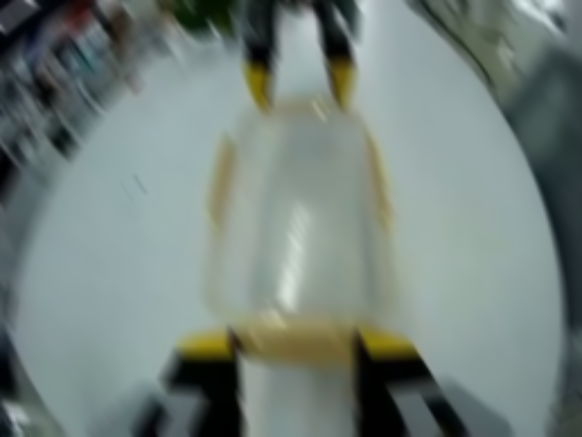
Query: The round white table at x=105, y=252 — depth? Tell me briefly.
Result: About 0.300 m.
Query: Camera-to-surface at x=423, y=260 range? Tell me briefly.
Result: Approximately 0.201 m.
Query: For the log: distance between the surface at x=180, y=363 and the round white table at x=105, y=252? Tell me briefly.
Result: Around 0.334 m.
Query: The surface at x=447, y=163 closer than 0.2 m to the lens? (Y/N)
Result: N.
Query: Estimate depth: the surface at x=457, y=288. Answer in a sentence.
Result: I'd estimate 0.180 m.
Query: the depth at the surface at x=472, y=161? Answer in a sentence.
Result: That's 0.234 m.
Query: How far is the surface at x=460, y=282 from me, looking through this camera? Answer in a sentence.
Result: It's roughly 0.181 m from the lens.
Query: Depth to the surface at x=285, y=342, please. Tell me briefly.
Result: 0.110 m.
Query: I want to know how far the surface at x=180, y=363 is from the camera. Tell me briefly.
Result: Depth: 0.075 m.
